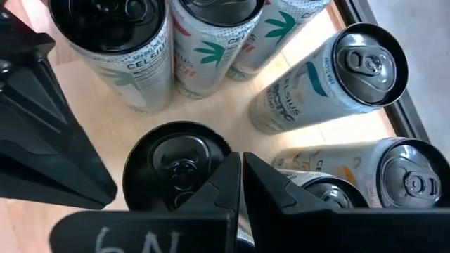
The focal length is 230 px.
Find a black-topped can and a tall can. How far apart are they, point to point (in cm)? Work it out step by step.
Black-topped can: at (180, 152), depth ~ 10.9 cm
Tall can: at (347, 81), depth ~ 13.4 cm
Difference in the image plane ~ 10.2 cm
Depth difference = 13.4 - 10.9 = 2.5 cm
Distance = sqrt(difference in the image plane**2 + depth difference**2) = sqrt(10.2**2 + 2.5**2) = 10.5 cm
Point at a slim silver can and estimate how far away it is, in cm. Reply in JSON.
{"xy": [396, 167], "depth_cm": 13.3}
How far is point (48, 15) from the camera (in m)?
0.295
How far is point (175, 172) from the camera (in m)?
0.107
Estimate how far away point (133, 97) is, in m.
0.177
